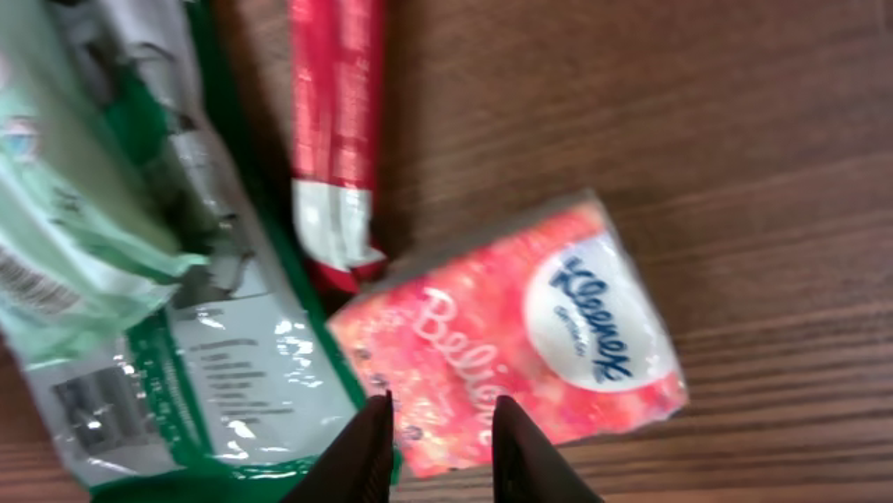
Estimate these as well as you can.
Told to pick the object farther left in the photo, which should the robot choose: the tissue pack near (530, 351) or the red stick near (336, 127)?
The red stick

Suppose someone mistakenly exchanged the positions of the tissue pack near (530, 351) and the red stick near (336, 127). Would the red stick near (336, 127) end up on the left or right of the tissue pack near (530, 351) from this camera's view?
Right

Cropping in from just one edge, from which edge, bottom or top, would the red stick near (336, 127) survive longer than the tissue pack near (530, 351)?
Bottom

